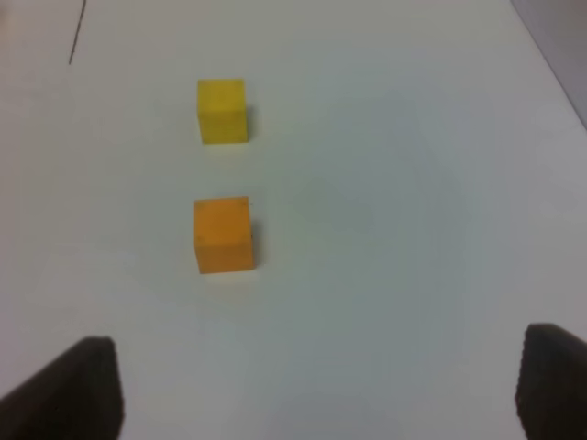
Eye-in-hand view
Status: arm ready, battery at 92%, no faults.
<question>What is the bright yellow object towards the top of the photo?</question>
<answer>It is a small, plain yellow block.</answer>
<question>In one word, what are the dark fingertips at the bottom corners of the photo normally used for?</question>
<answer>Gripping</answer>
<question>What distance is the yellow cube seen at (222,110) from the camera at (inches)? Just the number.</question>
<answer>18.1</answer>
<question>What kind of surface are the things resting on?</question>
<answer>They are resting on a smooth, plain, pale grey-white surface.</answer>
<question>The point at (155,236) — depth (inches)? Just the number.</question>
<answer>17.1</answer>
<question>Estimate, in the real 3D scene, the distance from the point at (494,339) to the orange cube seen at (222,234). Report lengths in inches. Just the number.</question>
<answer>7.9</answer>
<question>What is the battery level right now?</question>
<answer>The battery is at 92%.</answer>
